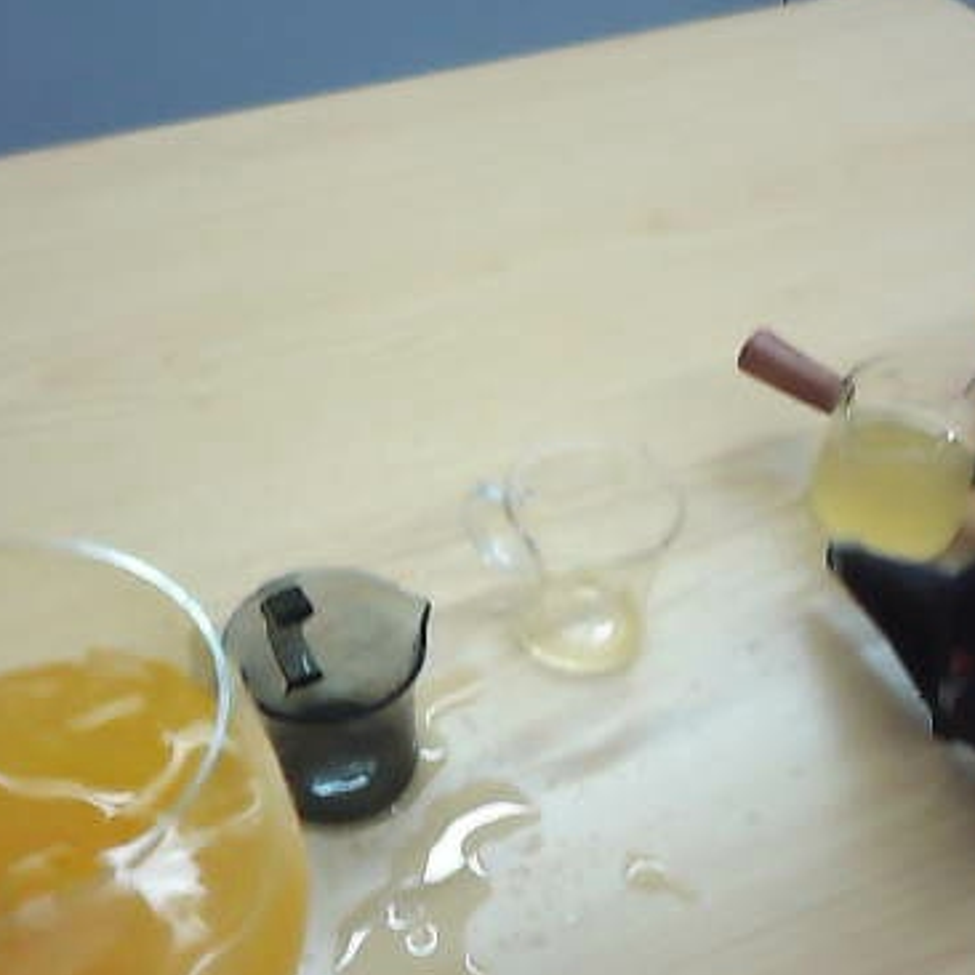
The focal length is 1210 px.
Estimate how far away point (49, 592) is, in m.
0.187
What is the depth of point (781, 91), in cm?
72.4
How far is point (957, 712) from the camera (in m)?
0.367
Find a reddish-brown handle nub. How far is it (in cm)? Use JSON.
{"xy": [773, 360], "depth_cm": 47.9}
